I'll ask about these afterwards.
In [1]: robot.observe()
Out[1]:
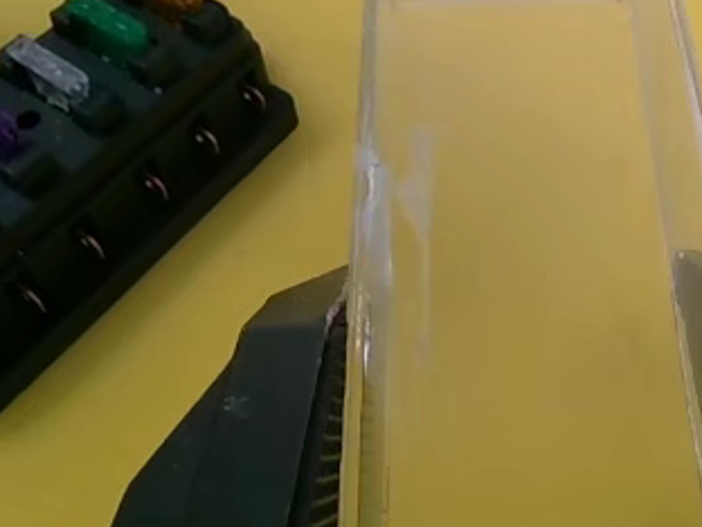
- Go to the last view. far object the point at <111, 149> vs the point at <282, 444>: The point at <111, 149>
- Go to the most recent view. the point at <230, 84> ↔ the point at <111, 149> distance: 31 millimeters
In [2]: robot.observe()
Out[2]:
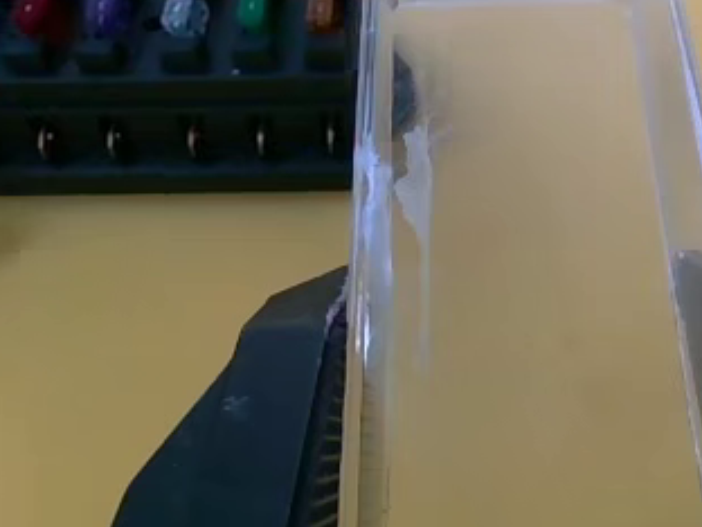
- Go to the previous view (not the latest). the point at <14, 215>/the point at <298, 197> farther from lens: The point at <298, 197>
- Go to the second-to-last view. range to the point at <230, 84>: 190 millimeters
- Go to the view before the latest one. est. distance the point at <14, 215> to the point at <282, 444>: 114 millimeters
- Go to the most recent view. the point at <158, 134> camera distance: 196 millimeters
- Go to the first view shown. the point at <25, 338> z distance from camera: 171 millimeters
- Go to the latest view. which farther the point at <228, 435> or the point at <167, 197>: The point at <167, 197>
